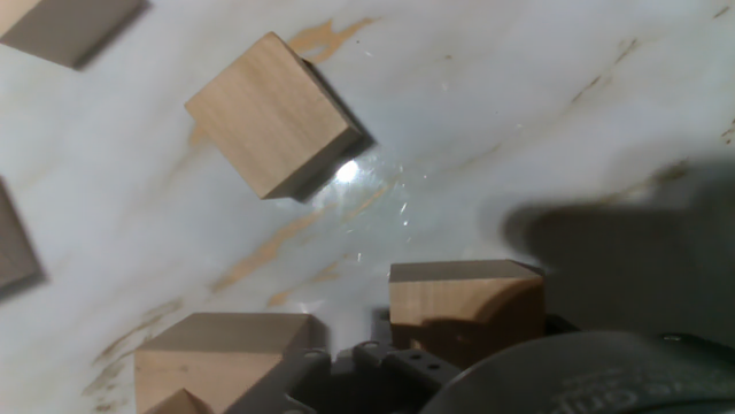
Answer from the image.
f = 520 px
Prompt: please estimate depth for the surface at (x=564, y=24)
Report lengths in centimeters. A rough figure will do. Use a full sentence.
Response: The estimated depth of the surface at (x=564, y=24) from the camera is 25 cm.

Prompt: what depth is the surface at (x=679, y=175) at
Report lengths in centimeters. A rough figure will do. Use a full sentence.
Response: The distance between the lens and the surface at (x=679, y=175) is 25 cm.

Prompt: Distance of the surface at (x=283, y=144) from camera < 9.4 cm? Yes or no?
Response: No

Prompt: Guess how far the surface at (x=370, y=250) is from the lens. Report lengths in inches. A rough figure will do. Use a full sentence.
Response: Looking through the camera, the surface at (x=370, y=250) is about 10 in away.

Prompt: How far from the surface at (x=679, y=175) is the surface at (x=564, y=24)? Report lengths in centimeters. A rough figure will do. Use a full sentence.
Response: The actual distance between the surface at (x=564, y=24) and the surface at (x=679, y=175) is close to 9 cm.

